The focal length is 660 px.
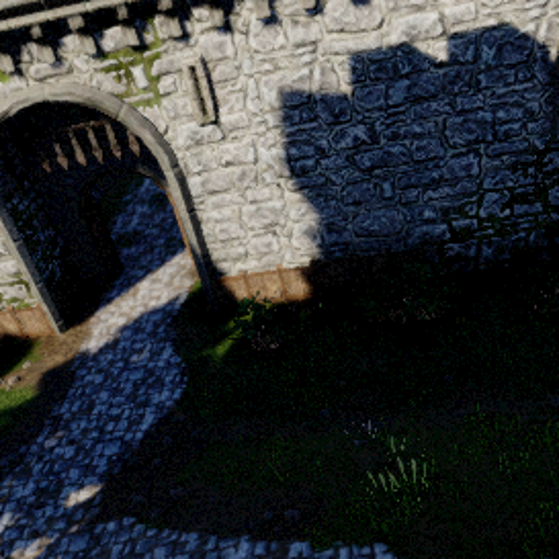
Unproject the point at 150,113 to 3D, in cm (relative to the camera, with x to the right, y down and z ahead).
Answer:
(-307, -377, 1692)

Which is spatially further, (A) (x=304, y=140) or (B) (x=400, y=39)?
(A) (x=304, y=140)

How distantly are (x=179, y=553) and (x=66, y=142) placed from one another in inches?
511

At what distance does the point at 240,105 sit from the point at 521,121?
6.70 metres

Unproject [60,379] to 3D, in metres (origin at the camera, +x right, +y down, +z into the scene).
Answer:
(-6.05, 2.90, 18.08)

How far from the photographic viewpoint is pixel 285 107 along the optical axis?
16.7 m

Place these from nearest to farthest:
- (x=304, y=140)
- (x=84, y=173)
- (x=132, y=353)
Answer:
(x=304, y=140), (x=132, y=353), (x=84, y=173)

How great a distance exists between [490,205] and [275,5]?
712 cm

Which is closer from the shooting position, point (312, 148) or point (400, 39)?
point (400, 39)

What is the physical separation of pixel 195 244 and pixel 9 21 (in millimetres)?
6385

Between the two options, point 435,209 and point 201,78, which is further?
point 435,209

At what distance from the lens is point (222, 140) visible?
56.2 feet

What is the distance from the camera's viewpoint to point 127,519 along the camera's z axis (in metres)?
13.1

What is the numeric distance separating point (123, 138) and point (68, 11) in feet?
15.6

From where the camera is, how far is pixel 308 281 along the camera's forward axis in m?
18.9

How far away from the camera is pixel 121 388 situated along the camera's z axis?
56.6 ft

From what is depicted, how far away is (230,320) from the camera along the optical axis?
18980 millimetres

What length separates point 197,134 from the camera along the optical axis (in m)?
17.1

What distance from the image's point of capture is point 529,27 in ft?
50.9

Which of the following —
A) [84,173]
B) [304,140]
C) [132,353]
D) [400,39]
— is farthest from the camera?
[84,173]

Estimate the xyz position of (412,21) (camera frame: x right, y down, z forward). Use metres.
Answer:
(2.94, -5.40, 15.61)

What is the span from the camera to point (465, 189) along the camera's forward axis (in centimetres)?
1743

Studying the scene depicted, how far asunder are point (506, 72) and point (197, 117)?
23.7 ft
